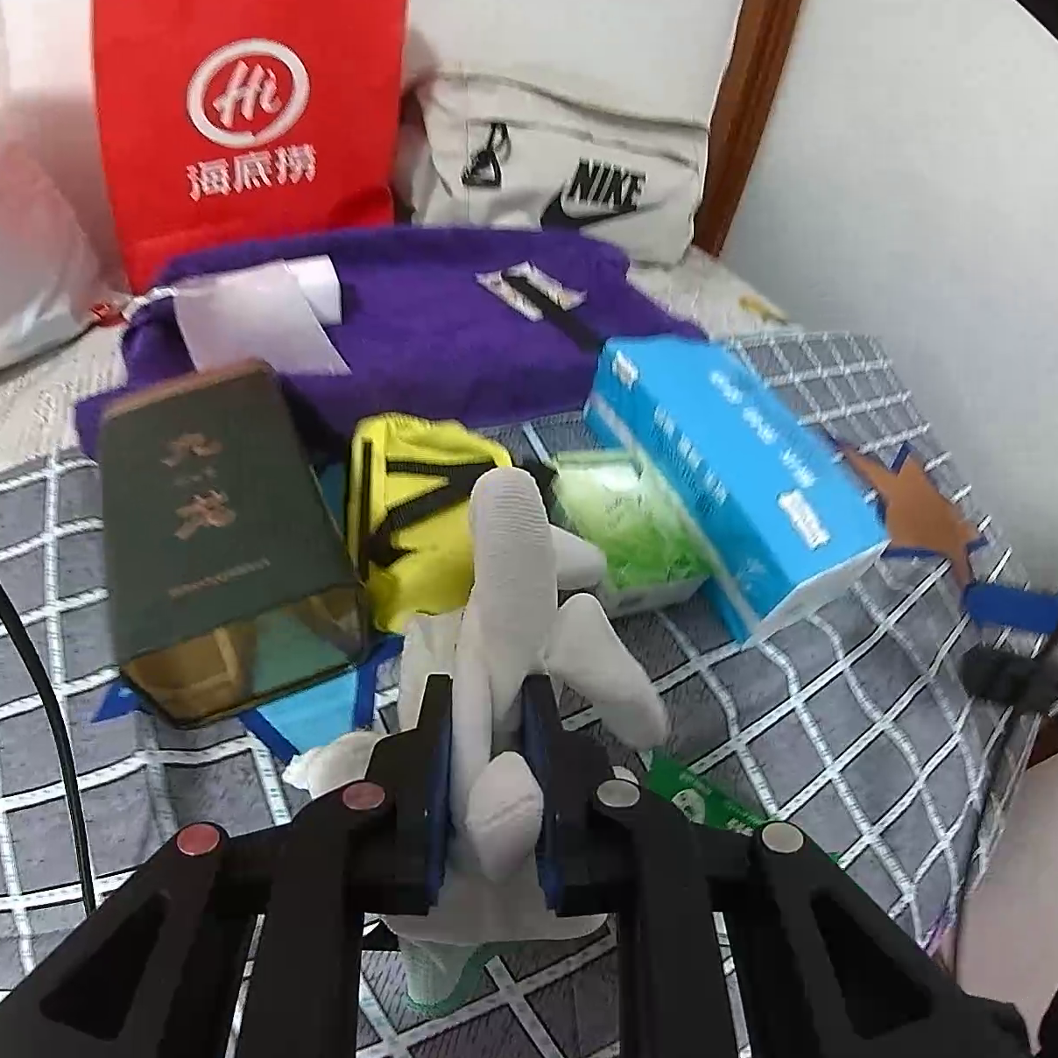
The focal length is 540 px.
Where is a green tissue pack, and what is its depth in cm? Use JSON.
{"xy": [627, 525], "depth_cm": 21.8}
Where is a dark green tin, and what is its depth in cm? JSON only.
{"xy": [215, 517], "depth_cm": 15.1}
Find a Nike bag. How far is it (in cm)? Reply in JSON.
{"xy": [566, 175], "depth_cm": 37.5}
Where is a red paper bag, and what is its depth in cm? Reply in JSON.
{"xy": [250, 123], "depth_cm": 26.0}
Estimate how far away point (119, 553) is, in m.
0.139
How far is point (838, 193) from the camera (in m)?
0.458
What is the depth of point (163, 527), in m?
0.146
